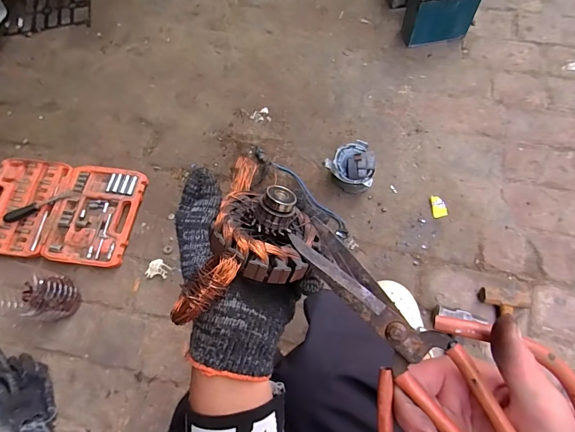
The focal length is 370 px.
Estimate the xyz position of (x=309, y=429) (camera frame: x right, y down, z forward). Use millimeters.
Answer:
(22, 210, 362)

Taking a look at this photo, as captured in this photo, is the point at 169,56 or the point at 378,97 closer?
the point at 378,97

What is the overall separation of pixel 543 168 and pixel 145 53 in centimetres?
115.3

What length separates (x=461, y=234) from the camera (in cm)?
86.1

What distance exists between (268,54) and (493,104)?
64.9 cm

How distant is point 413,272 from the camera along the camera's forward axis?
842mm

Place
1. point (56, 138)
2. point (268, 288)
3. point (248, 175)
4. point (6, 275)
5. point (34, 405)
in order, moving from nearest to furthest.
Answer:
1. point (268, 288)
2. point (248, 175)
3. point (34, 405)
4. point (6, 275)
5. point (56, 138)

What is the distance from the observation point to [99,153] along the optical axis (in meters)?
1.023

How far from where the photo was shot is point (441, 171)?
0.921m

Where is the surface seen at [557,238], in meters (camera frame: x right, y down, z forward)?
(0.643, 0.054, 0.843)

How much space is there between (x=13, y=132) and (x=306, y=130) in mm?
807

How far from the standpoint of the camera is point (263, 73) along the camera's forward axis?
1067 millimetres

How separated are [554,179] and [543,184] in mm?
34

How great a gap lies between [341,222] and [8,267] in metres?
0.807

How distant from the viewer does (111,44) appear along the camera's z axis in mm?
1144

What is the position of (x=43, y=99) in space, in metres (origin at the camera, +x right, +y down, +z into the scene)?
(-0.688, -0.331, 1.085)

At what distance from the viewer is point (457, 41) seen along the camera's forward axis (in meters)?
1.057

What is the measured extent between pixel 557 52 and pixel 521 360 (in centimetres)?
121.0

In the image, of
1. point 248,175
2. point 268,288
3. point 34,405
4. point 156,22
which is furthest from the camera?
point 156,22

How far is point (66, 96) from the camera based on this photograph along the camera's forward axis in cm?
108.2

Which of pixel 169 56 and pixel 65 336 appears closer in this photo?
pixel 65 336

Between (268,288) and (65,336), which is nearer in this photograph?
(268,288)

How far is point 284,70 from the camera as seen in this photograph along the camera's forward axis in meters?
1.067
